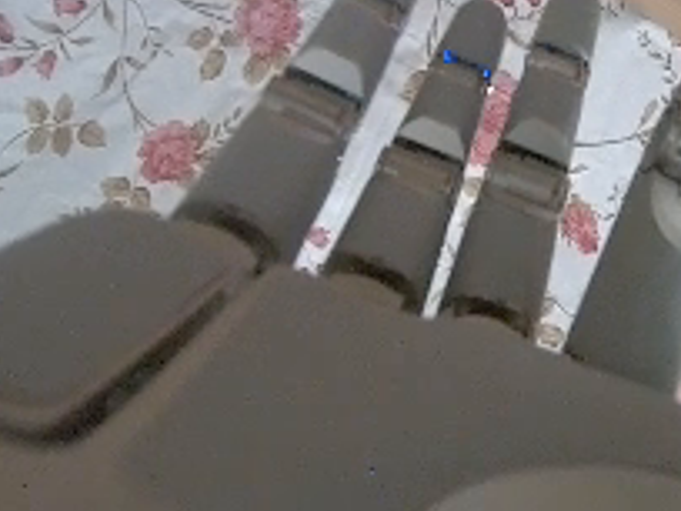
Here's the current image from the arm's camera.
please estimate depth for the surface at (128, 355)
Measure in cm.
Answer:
Roughly 7cm.
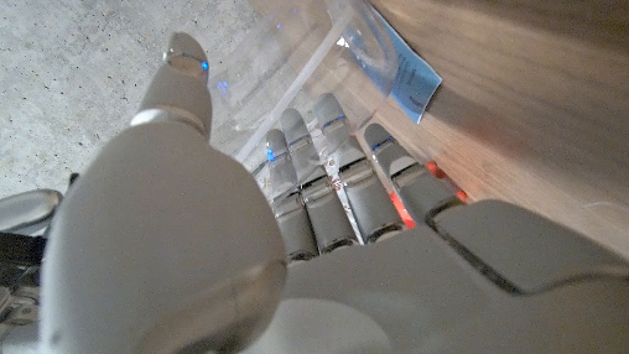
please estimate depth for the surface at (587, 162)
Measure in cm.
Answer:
Roughly 11cm.
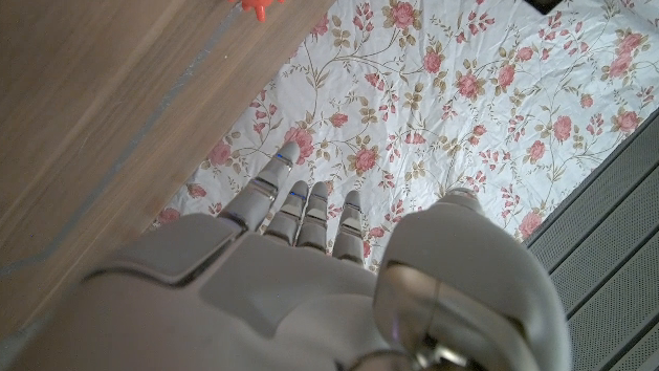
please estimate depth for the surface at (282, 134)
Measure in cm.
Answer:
Roughly 59cm.
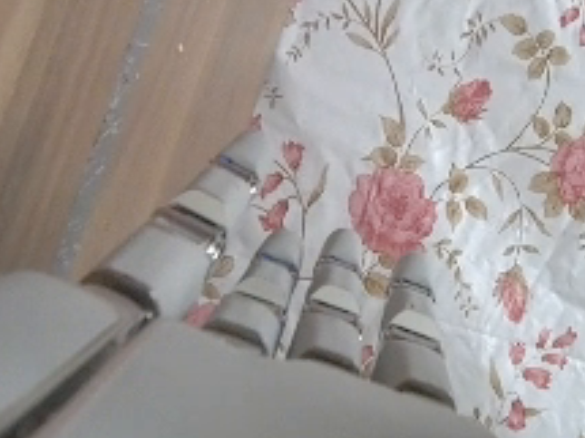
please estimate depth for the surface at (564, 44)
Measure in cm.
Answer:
Roughly 53cm.
